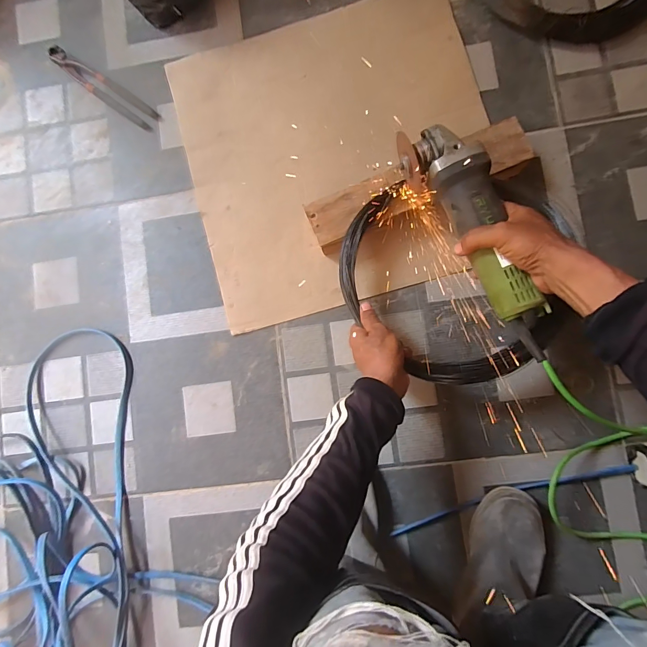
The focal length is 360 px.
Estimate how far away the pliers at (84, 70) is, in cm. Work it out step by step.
Edges: (49, 47), (158, 120)
Actual span parallel to the image plane ≈ 24.2 cm
Span in the image = √((158 − 49)² + (120 − 47)²) = 131 px
Distance from the camera = focal length × actual span / span in the image = 360 × 24.2 / 131 = 66.5 cm
